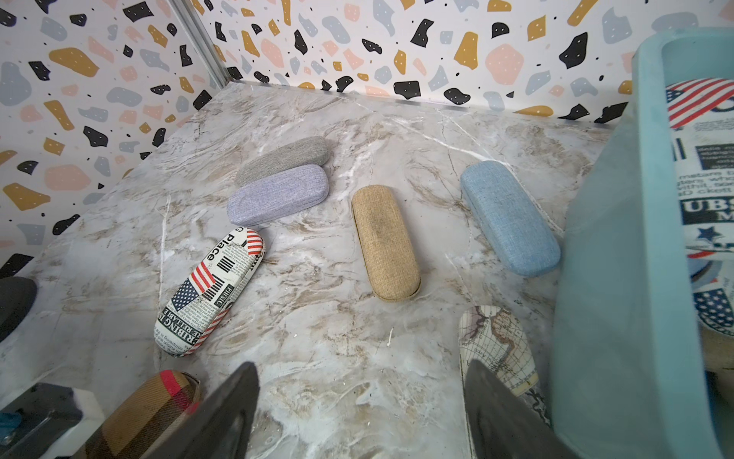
| the map-print case at (496, 345) depth along approach from the fingertips | 10.0 cm. |
| remaining stroke from fingertips to the newspaper-print case at (210, 290) | 18.9 cm. |
| finger-to-teal tub at (604, 298) gap | 17.4 cm. |
| hand lateral shift for the newspaper-print case at (210, 290) | Left 18.9 cm. |
| the map-print case at (496, 345) L-R distance from jaws | Right 11.9 cm. |
